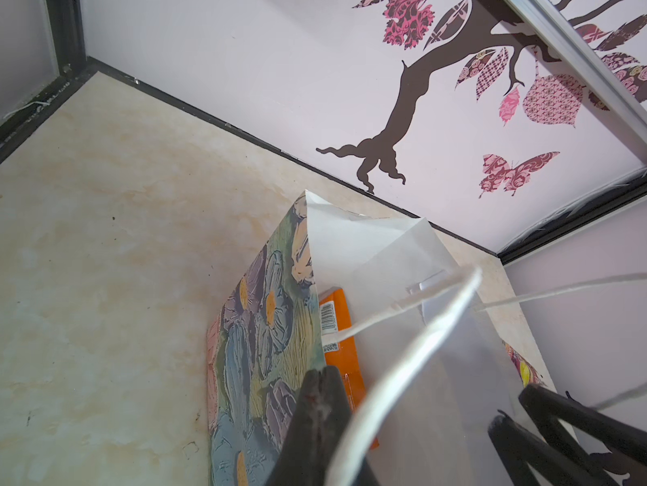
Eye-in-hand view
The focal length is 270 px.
In this photo, of the surface at x=299, y=263 and the surface at x=217, y=366, the one closer to the camera is the surface at x=299, y=263.
Straight-line distance, the surface at x=72, y=129 to the surface at x=280, y=103: 34 centimetres.
The Euclidean distance from the surface at x=299, y=263 to the surface at x=616, y=149 measures 89 centimetres.
The segment joining the surface at x=57, y=283 and the surface at x=217, y=366 has a length of 20 centimetres.
